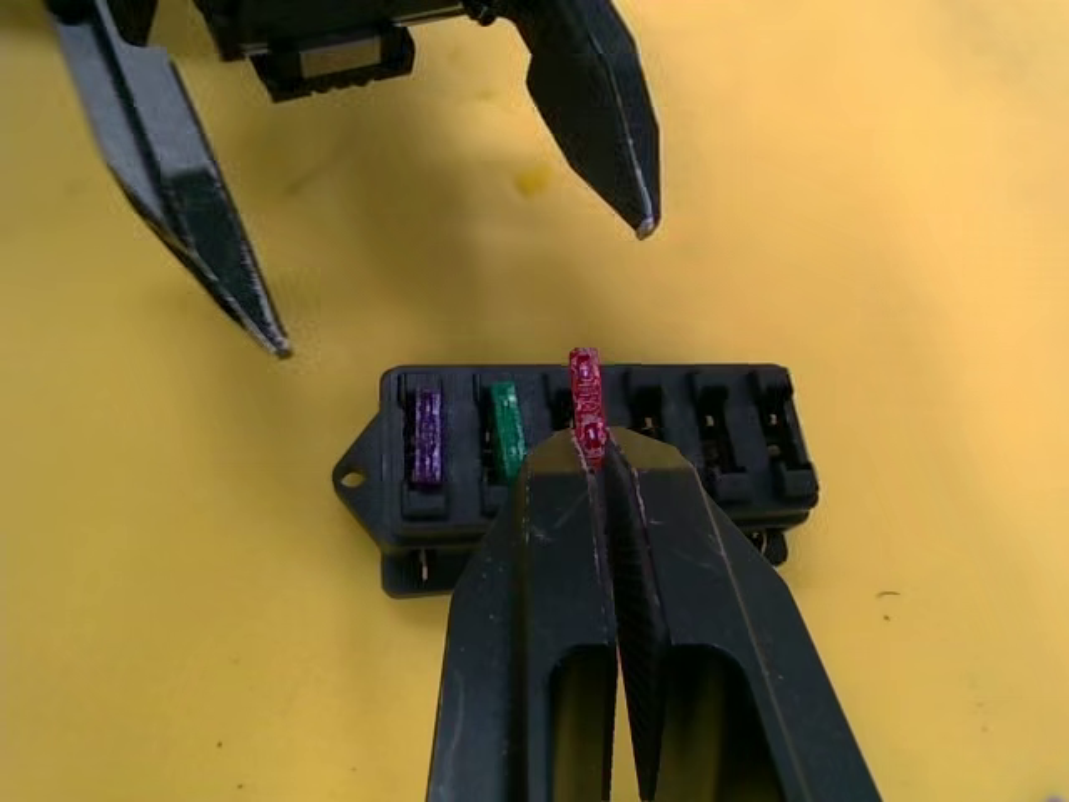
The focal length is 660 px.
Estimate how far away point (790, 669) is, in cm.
6.0
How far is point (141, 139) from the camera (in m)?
0.10
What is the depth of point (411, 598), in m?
0.14
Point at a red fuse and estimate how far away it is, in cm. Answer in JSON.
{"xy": [592, 433], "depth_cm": 10.1}
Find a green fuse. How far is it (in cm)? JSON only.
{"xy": [510, 446], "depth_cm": 13.1}
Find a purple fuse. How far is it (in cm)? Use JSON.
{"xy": [428, 400], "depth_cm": 13.4}
